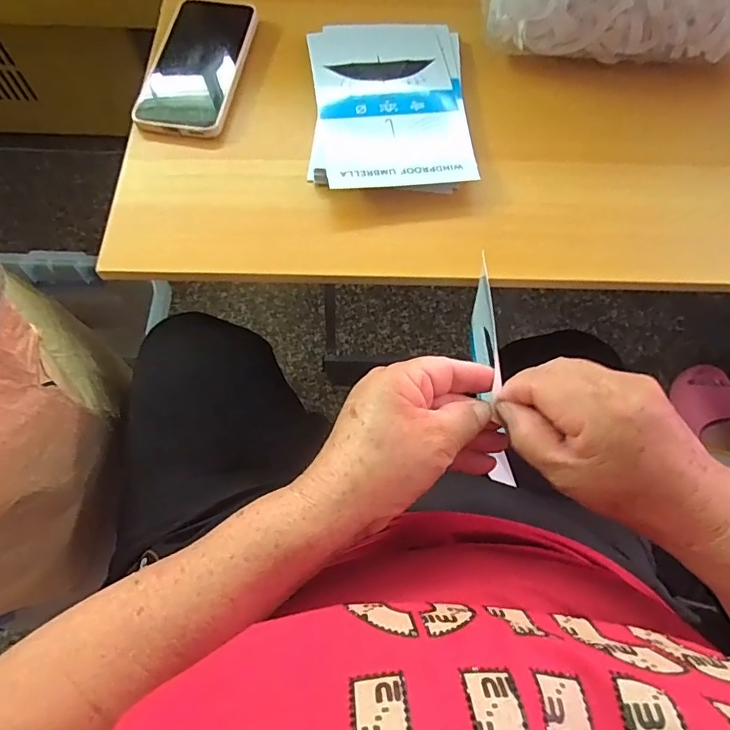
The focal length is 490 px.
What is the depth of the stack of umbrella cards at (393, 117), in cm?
42.6
